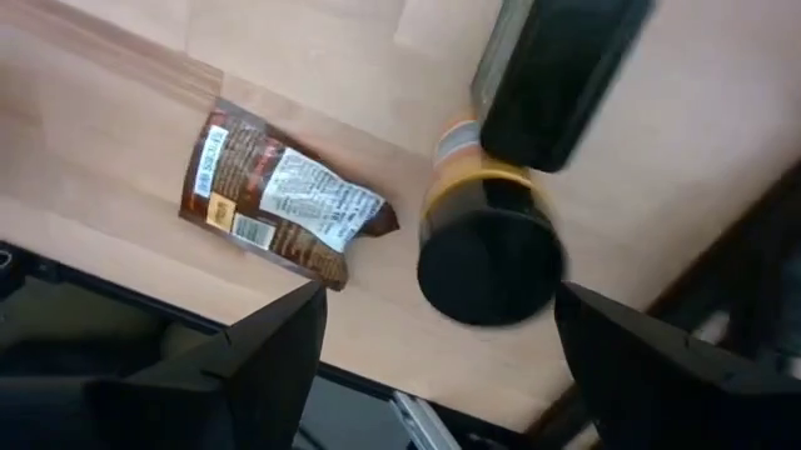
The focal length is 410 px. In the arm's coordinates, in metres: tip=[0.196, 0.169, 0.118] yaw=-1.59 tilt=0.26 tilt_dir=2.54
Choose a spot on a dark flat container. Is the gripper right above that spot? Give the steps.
Dark flat container: at (558, 75)
Going straight down, the gripper lands at: (444, 275)
Error right in the image ≈ 0.028 m
Error up in the image ≈ 0.049 m
Image right, in the arm's axes = (cos(yaw), sin(yaw)) = (cos(-1.59), sin(-1.59)) = (-0.019, -1.000)
Image up, in the arm's axes = (-sin(yaw), cos(yaw)) = (1.000, -0.019)
Move = error right * image right + error up * image up = 0.028 * (-0.019, -1.000) + 0.049 * (1.000, -0.019) = (0.048, -0.029) m
New position = tip + move = (0.196, 0.169) + (0.048, -0.029) = (0.244, 0.140) m
Length of the move = sqrt(0.048^2 + (-0.029)^2) = 0.056 m
Lined up (within 0.02 m)? 0.056 >= 0.02, so no
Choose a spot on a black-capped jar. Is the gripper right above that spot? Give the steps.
Black-capped jar: at (487, 255)
Going straight down, the gripper lands at: (444, 275)
Error right in the image ≈ 0.012 m
Error up in the image ≈ 0.007 m
Image right, in the arm's axes = (cos(yaw), sin(yaw)) = (cos(-1.59), sin(-1.59)) = (-0.019, -1.000)
Image up, in the arm's axes = (-sin(yaw), cos(yaw)) = (1.000, -0.019)
Move = error right * image right + error up * image up = 0.012 * (-0.019, -1.000) + 0.007 * (1.000, -0.019) = (0.007, -0.012) m
New position = tip + move = (0.196, 0.169) + (0.007, -0.012) = (0.203, 0.157) m
Length of the move = sqrt(0.007^2 + (-0.012)^2) = 0.014 m
Lined up (within 0.02 m)? 0.014 < 0.02, so yes
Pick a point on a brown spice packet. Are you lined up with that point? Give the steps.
Brown spice packet: at (287, 199)
Going straight down, the gripper lands at: (444, 275)
Error right in the image ≈ -0.091 m
Error up in the image ≈ -0.036 m, ignoring height (the point only appears above the landing spot because of the viewpoint)
Image right, in the arm's axes = (cos(yaw), sin(yaw)) = (cos(-1.59), sin(-1.59)) = (-0.019, -1.000)
Image up, in the arm's axes = (-sin(yaw), cos(yaw)) = (1.000, -0.019)
Move = error right * image right + error up * image up = -0.091 * (-0.019, -1.000) + (-0.036) * (1.000, -0.019) = (-0.034, 0.092) m
New position = tip + move = (0.196, 0.169) + (-0.034, 0.092) = (0.162, 0.261) m
Length of the move = sqrt((-0.034)^2 + 0.092^2) = 0.098 m
Lined up (within 0.02 m)? 0.098 >= 0.02, so no
